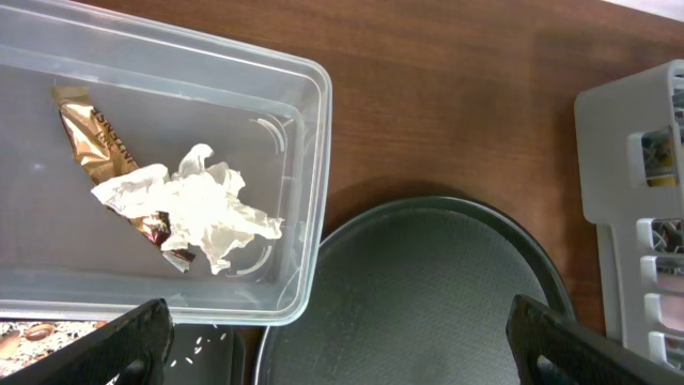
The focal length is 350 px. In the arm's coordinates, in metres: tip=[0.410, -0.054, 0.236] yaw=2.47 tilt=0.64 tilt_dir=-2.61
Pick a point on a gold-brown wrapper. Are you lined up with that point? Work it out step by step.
Gold-brown wrapper: pixel (103, 156)
Going straight down, the gripper lands at: (274, 262)
Gap right in the picture ≈ -0.142 m
Gap up in the picture ≈ 0.086 m
Picture right, in the arm's axes = (cos(yaw), sin(yaw)) = (cos(2.47), sin(2.47)) = (-0.783, 0.622)
Picture up, in the arm's axes = (-sin(yaw), cos(yaw)) = (-0.622, -0.783)
Move = gap right × picture right + gap up × picture up = -0.142 × (-0.783, 0.622) + 0.086 × (-0.622, -0.783) = (0.058, -0.156) m
Target = tip + move = (0.410, -0.054) + (0.058, -0.156) = (0.468, -0.210) m
Distance to move = √(0.058² + (-0.156)²) = 0.166 m
Lined up (within 0.02 m)? 0.166 ≥ 0.02, so no
